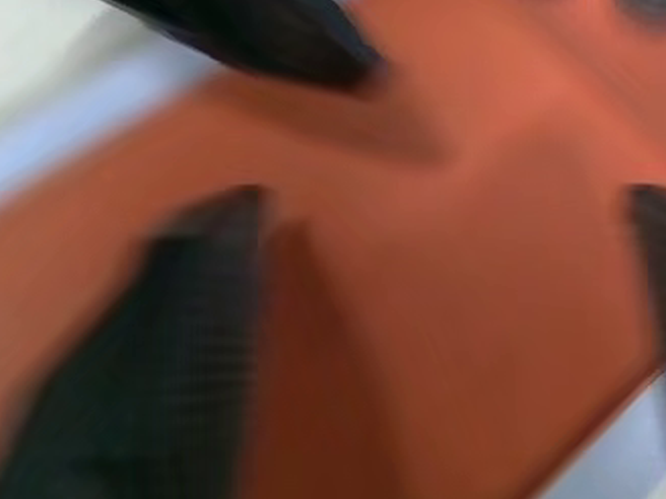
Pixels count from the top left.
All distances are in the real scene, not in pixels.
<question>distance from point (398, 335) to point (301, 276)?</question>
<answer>1.5cm</answer>
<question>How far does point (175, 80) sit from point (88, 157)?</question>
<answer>1.9cm or so.</answer>
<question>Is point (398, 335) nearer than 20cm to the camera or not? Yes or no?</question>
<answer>yes</answer>
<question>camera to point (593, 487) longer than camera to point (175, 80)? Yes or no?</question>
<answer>no</answer>
